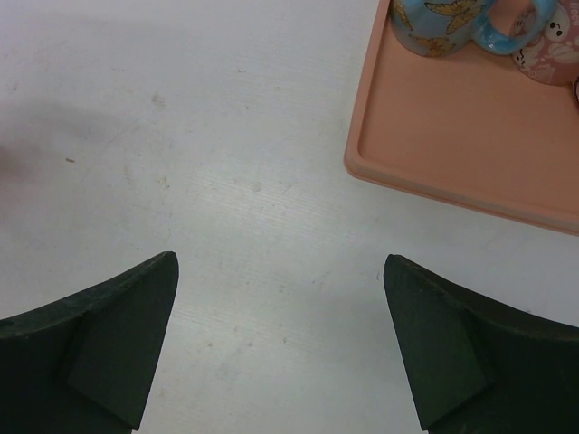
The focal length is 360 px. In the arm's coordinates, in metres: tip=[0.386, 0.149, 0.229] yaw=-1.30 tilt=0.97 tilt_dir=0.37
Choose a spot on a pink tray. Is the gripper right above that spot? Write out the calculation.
Pink tray: pixel (457, 130)
Spot straight below the gripper: (316, 253)
Error right in the image ≈ 0.140 m
Error up in the image ≈ 0.120 m
Image right, in the arm's axes = (cos(yaw), sin(yaw)) = (cos(-1.30), sin(-1.30)) = (0.267, -0.964)
Image up, in the arm's axes = (-sin(yaw), cos(yaw)) = (0.964, 0.267)
Move = error right * image right + error up * image up = 0.140 * (0.267, -0.964) + 0.120 * (0.964, 0.267) = (0.153, -0.103) m
Target = tip + move = (0.386, 0.149) + (0.153, -0.103) = (0.539, 0.046) m
Length of the move = sqrt(0.153^2 + (-0.103)^2) = 0.184 m
Lined up (within 0.02 m)? 0.184 >= 0.02, so no
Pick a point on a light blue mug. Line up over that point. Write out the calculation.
Light blue mug: pixel (432, 27)
Spot straight below the gripper: (316, 253)
Error right in the image ≈ 0.107 m
Error up in the image ≈ 0.194 m
Image right, in the arm's axes = (cos(yaw), sin(yaw)) = (cos(-1.30), sin(-1.30)) = (0.267, -0.964)
Image up, in the arm's axes = (-sin(yaw), cos(yaw)) = (0.964, 0.267)
Move = error right * image right + error up * image up = 0.107 * (0.267, -0.964) + 0.194 * (0.964, 0.267) = (0.216, -0.051) m
Target = tip + move = (0.386, 0.149) + (0.216, -0.051) = (0.602, 0.098) m
Length of the move = sqrt(0.216^2 + (-0.051)^2) = 0.222 m
Lined up before moving (within 0.02 m)? 0.222 >= 0.02, so no
